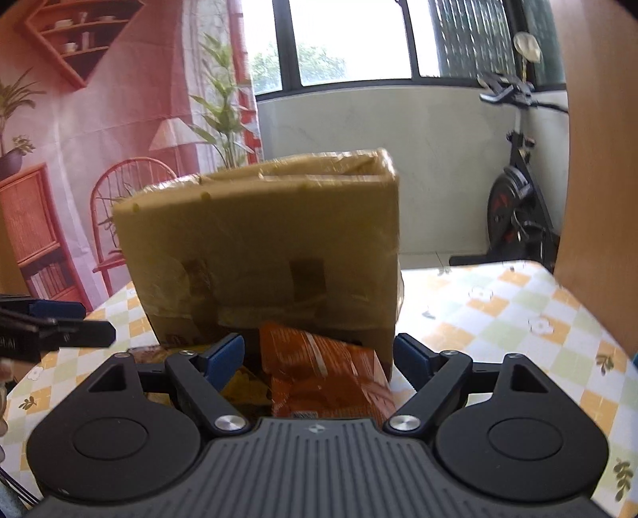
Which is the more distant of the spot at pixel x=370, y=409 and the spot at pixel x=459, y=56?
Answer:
The spot at pixel x=459, y=56.
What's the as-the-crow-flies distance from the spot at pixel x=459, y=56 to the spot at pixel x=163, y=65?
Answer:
About 1.61 meters.
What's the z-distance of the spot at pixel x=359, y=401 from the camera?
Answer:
About 0.16 meters.
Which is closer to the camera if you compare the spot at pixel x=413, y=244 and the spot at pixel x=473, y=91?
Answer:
The spot at pixel x=473, y=91.
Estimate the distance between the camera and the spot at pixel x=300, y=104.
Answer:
About 1.49 meters.
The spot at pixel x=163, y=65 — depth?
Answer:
About 0.89 meters.
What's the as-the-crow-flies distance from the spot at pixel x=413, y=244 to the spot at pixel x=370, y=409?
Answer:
About 1.66 meters.
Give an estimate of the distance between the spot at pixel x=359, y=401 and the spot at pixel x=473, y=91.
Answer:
About 1.73 meters.
